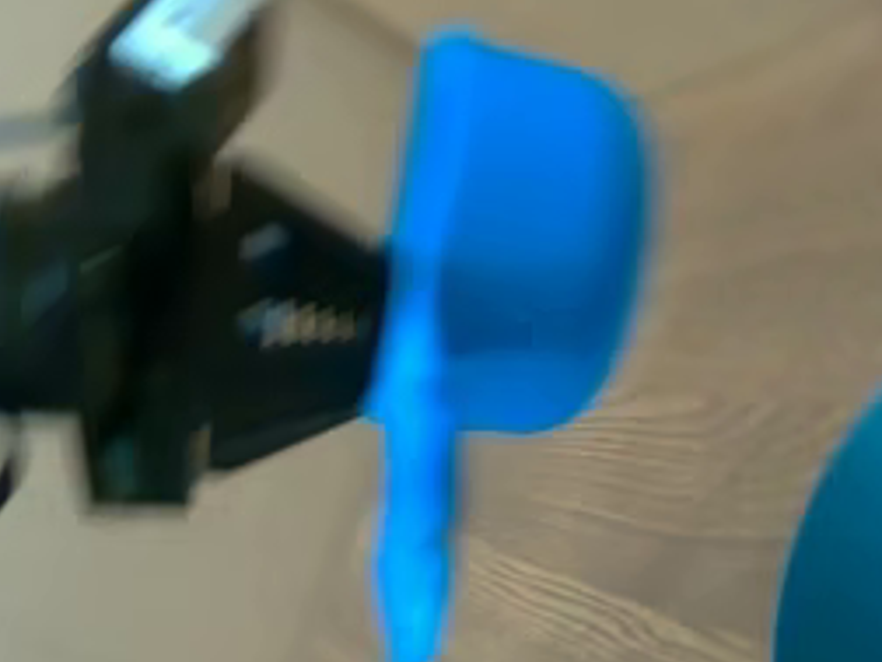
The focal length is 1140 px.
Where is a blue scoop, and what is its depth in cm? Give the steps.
Pixel: (519, 232)
Edges: (382, 342), (606, 377)
Size in the image = √((606 - 382)² + (377 - 342)²) = 227 px
True size ≈ 4.6 cm
Distance = focal length × true size / size in the image = 1140 × 4.6 / 227 = 23.1 cm
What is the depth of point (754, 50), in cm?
73.7
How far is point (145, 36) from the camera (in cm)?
28.5
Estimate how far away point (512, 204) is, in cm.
22.0
